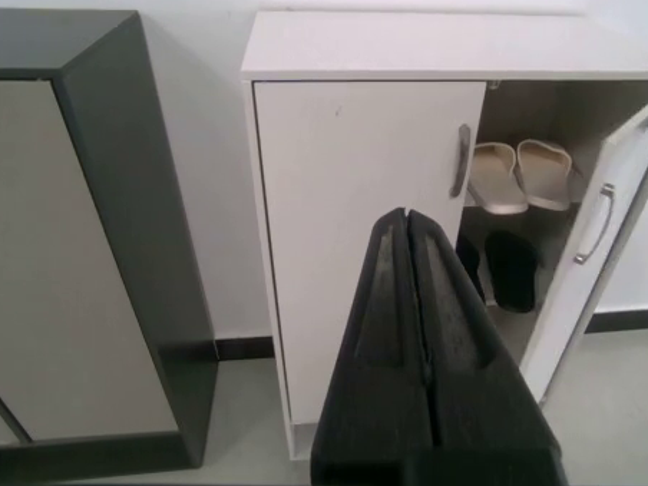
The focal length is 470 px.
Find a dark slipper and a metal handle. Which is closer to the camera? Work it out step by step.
Dark slipper: at (511, 254), depth ≈ 91.7 cm
Metal handle: at (463, 129), depth ≈ 58.1 cm
Compare the depths: 58.1 < 91.7
Answer: metal handle
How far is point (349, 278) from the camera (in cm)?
69.2
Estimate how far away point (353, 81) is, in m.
0.521
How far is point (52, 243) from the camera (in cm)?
59.7
